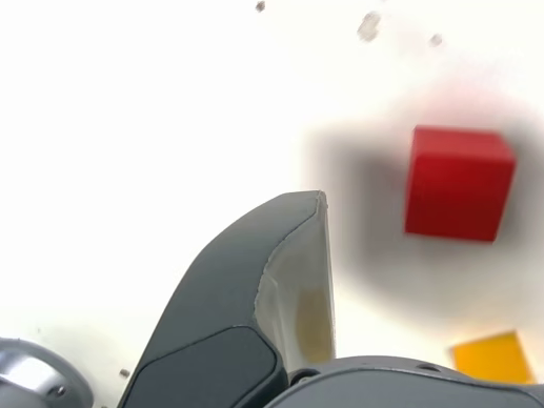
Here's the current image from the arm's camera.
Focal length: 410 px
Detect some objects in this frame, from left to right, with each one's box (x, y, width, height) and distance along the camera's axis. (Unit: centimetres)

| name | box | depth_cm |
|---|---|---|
| red cube | [405, 126, 111, 116] | 17.0 |
| yellow cube | [452, 332, 83, 52] | 25.1 |

